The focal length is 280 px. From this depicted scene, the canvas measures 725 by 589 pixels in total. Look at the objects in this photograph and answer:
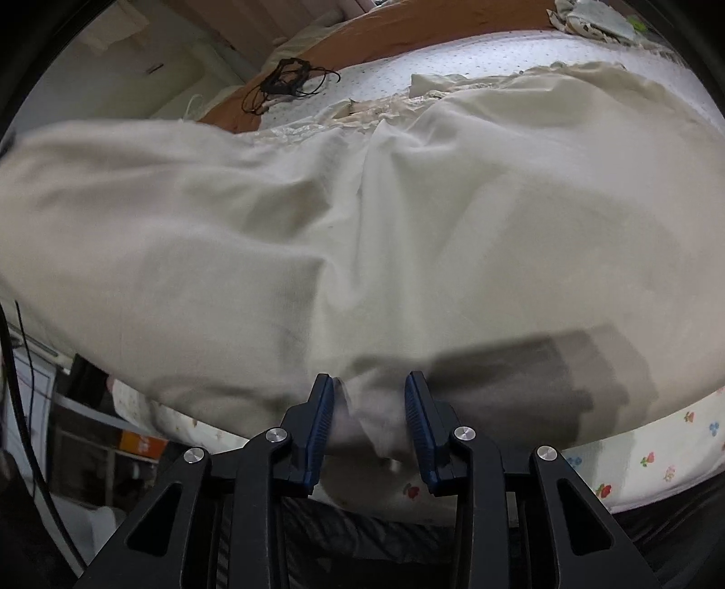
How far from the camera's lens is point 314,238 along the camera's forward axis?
172mm

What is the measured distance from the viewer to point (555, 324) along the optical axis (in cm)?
9.4

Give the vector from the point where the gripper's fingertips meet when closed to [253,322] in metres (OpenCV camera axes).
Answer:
(-0.058, -0.031, 0.005)

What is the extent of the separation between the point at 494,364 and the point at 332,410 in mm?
66

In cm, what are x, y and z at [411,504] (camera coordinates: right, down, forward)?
(2.1, 9.0, 10.8)

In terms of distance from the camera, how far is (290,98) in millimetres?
594

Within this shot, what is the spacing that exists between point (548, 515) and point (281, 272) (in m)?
0.157

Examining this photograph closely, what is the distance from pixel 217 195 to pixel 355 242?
0.111 metres

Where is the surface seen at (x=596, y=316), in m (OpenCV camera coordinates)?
(0.093, 0.002, 0.086)

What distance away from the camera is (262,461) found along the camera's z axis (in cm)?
6.3

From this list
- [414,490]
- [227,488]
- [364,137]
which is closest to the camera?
[227,488]

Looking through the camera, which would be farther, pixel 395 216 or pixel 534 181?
pixel 395 216

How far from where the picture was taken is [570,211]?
10.1cm

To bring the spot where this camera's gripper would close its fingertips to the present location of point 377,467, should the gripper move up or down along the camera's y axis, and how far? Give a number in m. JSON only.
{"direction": "down", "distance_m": 0.036}

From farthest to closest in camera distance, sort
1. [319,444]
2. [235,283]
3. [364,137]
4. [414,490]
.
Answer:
[364,137] → [235,283] → [414,490] → [319,444]

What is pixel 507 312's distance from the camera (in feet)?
0.336

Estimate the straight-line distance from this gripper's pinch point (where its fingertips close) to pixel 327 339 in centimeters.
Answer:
3.1

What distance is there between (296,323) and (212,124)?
3.240ft

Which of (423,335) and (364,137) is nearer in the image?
(423,335)

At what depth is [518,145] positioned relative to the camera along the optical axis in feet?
0.422

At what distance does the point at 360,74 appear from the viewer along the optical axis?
19.24 inches

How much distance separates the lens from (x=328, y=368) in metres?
0.126

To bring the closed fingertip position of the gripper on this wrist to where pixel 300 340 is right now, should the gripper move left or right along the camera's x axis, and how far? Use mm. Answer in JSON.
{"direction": "left", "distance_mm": 34}

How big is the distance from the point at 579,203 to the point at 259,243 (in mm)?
181

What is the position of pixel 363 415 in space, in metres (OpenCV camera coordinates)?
(-0.001, 0.043, 0.113)

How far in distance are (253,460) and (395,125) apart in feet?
0.973

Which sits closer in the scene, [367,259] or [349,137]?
[367,259]
